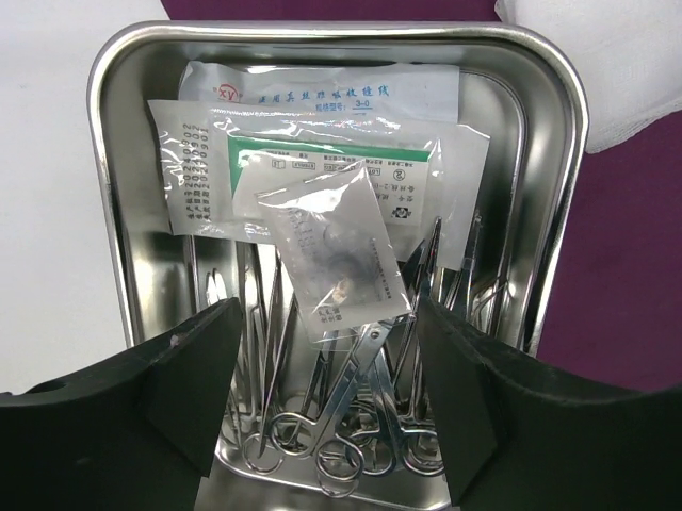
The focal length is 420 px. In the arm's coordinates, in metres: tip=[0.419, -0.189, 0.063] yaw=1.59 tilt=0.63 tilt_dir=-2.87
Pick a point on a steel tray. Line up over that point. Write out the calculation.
Steel tray: at (522, 96)
Going straight down, the gripper lands at: (342, 280)
Offset right in the image: about 0.064 m
Offset up in the image: about 0.072 m
Image right, in the arm's axes = (cos(yaw), sin(yaw)) = (cos(1.59), sin(1.59)) = (-0.019, 1.000)
Image up, in the arm's axes = (-sin(yaw), cos(yaw)) = (-1.000, -0.019)
Move = offset right * image right + offset up * image up = 0.064 * (-0.019, 1.000) + 0.072 * (-1.000, -0.019) = (-0.073, 0.063) m
Goal = tip + move = (0.419, -0.189) + (-0.073, 0.063) = (0.346, -0.126) m
Distance to move = sqrt((-0.073)^2 + 0.063^2) = 0.096 m
Lined up to begin with (within 0.02 m)? 0.096 >= 0.02, so no
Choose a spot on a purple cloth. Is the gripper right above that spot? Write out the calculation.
Purple cloth: at (614, 324)
Going straight down, the gripper lands at: (342, 280)
Offset right in the image: about 0.114 m
Offset up in the image: about -0.018 m
Image right, in the arm's axes = (cos(yaw), sin(yaw)) = (cos(1.59), sin(1.59)) = (-0.019, 1.000)
Image up, in the arm's axes = (-sin(yaw), cos(yaw)) = (-1.000, -0.019)
Move = offset right * image right + offset up * image up = 0.114 * (-0.019, 1.000) + (-0.018) * (-1.000, -0.019) = (0.016, 0.114) m
Goal = tip + move = (0.419, -0.189) + (0.016, 0.114) = (0.435, -0.075) m
Distance to move = sqrt(0.016^2 + 0.114^2) = 0.115 m
Lined up (within 0.02 m)? 0.115 >= 0.02, so no
